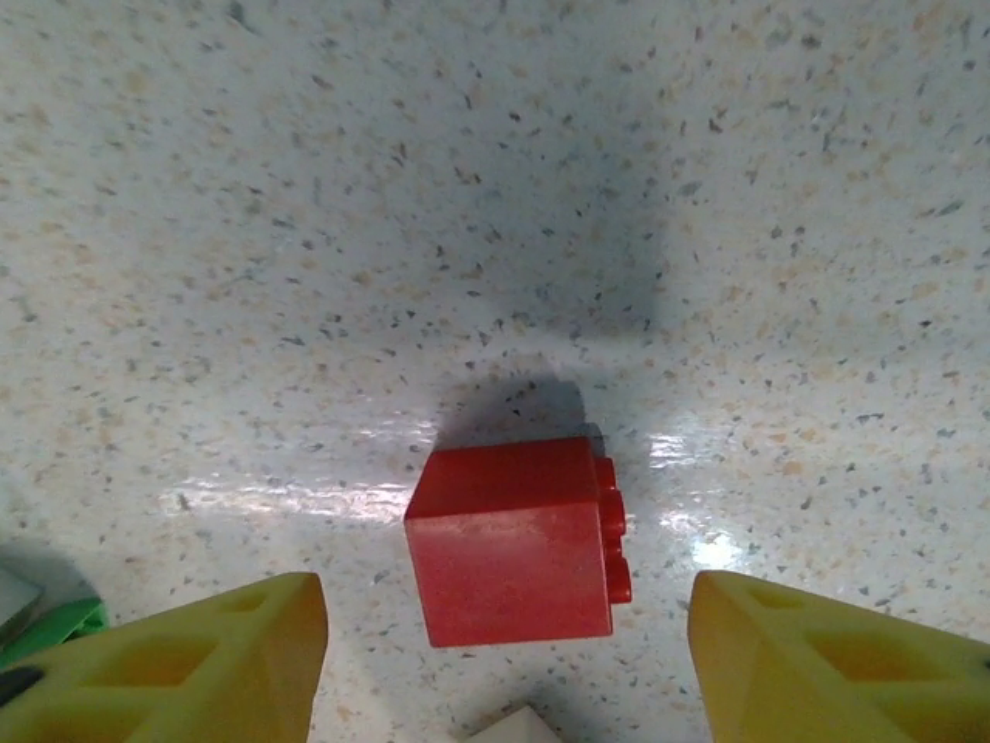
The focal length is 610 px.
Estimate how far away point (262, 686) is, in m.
0.070
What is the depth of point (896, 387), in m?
0.135
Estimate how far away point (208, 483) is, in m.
0.155
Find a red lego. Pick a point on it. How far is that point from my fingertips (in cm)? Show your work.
Where the fingertips would meet: at (506, 602), depth: about 9.3 cm
Red lego: at (514, 525), depth: about 11.7 cm
Ahead = object depth - fingertip depth = 11.7 - 9.3 = 2.4 cm
Right of the fingertips: about 0.2 cm
Down from the fingertips: about -0.6 cm
Straight-line distance = sqrt(ahead^2 + right^2 + down^2) = sqrt(2.4^2 + 0.2^2 + (-0.6)^2) = 2.5 cm
